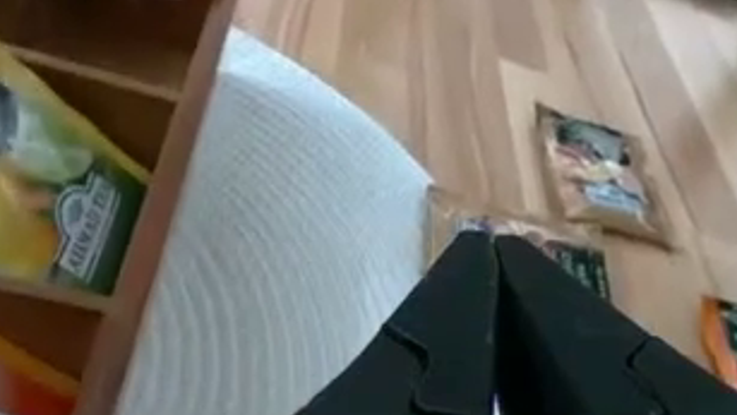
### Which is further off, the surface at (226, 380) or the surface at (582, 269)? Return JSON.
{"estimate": "surface at (582, 269)"}

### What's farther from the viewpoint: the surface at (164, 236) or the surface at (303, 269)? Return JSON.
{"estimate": "surface at (303, 269)"}

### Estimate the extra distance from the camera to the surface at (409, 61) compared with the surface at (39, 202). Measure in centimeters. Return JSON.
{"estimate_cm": 18.3}

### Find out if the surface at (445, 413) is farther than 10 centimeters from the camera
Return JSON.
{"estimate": false}

